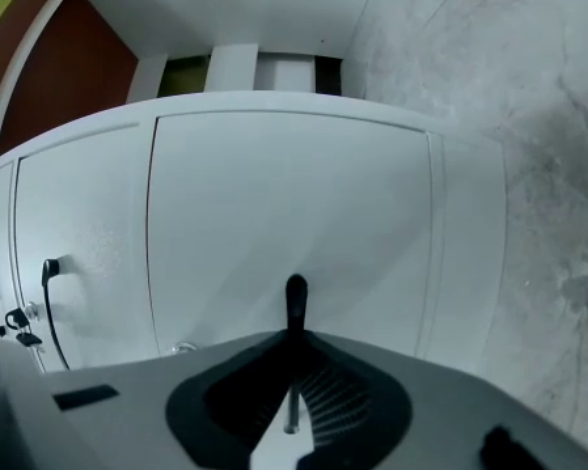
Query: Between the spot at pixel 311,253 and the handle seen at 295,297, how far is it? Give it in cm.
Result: About 3.0 cm.
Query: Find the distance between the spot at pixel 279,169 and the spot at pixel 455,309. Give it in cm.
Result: About 15.5 cm.
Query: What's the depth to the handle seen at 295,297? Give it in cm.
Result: About 11.4 cm.
